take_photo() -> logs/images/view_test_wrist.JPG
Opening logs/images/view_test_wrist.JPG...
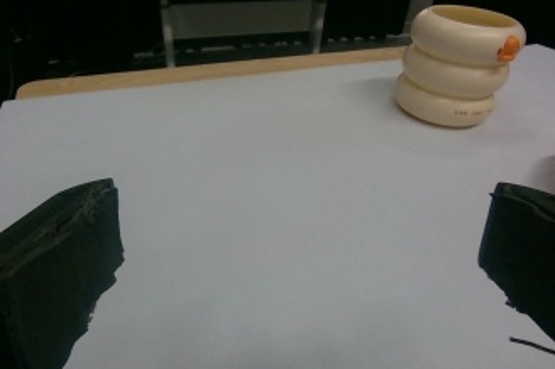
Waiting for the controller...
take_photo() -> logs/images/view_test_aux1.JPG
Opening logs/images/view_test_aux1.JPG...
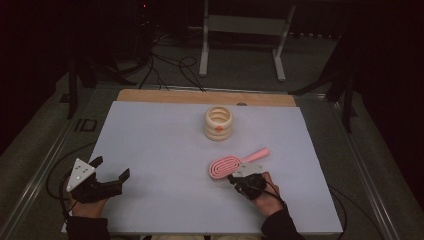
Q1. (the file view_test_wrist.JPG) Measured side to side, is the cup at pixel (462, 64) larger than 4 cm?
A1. yes

